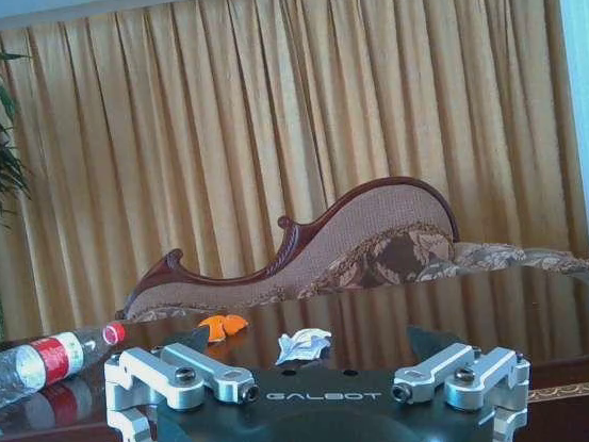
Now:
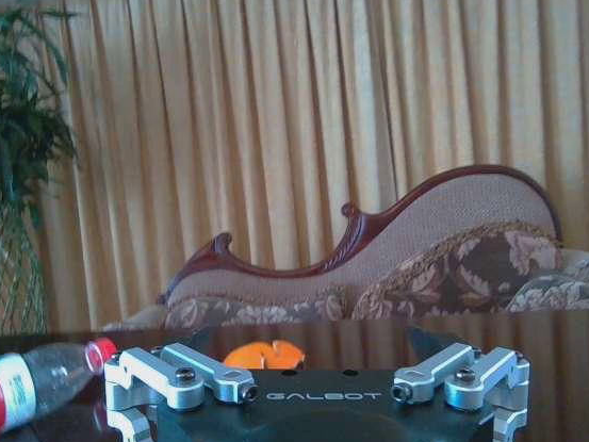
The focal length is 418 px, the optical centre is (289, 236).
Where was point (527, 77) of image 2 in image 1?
[426, 100]
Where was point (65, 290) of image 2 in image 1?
[18, 316]
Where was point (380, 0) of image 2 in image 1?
[300, 37]
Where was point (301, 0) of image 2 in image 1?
[231, 37]
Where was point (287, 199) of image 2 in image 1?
[230, 215]
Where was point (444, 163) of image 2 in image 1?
[365, 175]
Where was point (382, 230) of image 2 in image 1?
[314, 237]
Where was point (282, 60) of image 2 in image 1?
[217, 90]
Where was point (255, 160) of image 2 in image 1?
[198, 181]
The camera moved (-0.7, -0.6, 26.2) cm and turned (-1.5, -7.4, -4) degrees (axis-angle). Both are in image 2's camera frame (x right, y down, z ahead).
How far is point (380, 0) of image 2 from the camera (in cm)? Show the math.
Match in image 1: (300, 37)
Lens distortion: small
Without the rotation = (300, 37) rotated by (1.5, 7.4, 4) degrees = (370, 24)
Disparity in y = 24 − 0 = 24 px
Pixels from centre = 24 − 236 = -212 px
Depth = (focal length × move down − pixels from centre × move ahead) ÷ disparity = (418 × (-0.6) − (-212) × 26.2) ÷ 24 = (-250.8 − (-5554.4)) ÷ 24 = 5303.6 ÷ 24 = 221.0 cm
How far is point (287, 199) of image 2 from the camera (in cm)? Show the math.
Match in image 1: (230, 215)
Lens distortion: small
Without the rotation = (230, 215) rotated by (1.5, 7.4, 4) degrees = (286, 202)
Disparity in y = 202 − 199 = 3 px, too small to triangulate
Estimated depth ≈ 231.4 cm
